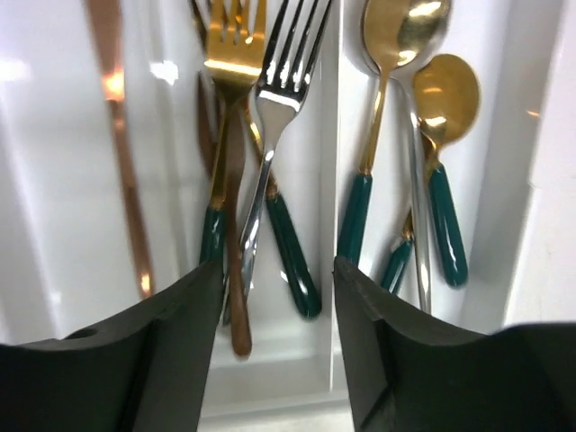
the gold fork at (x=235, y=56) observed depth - 151 millimetres
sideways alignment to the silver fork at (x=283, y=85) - right by 2 millimetres
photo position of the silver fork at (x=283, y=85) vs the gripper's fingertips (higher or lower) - higher
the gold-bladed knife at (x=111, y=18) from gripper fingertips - 133 millimetres
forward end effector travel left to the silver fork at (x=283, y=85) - 81 millimetres
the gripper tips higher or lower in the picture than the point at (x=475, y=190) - lower
